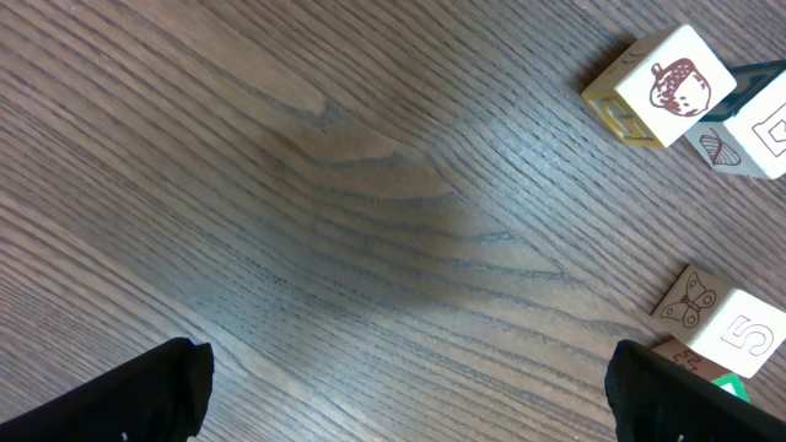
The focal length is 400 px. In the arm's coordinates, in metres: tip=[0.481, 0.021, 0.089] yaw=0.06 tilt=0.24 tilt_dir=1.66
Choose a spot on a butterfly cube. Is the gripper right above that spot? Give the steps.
Butterfly cube: at (725, 323)
Where the gripper would land: (395, 252)
Gap right in the picture ≈ 0.133 m
Gap up in the picture ≈ -0.020 m
Picture right, in the arm's axes = (cos(yaw), sin(yaw)) = (cos(0.06), sin(0.06)) = (0.998, 0.060)
Picture up, in the arm's axes = (-sin(yaw), cos(yaw)) = (-0.060, 0.998)
Move = gap right × picture right + gap up × picture up = 0.133 × (0.998, 0.060) + (-0.020) × (-0.060, 0.998) = (0.134, -0.012) m
Goal = tip + move = (0.481, 0.021) + (0.134, -0.012) = (0.615, 0.009) m
Length of the move = √(0.134² + (-0.012)²) = 0.135 m
Lined up (within 0.02 m)? 0.135 ≥ 0.02, so no
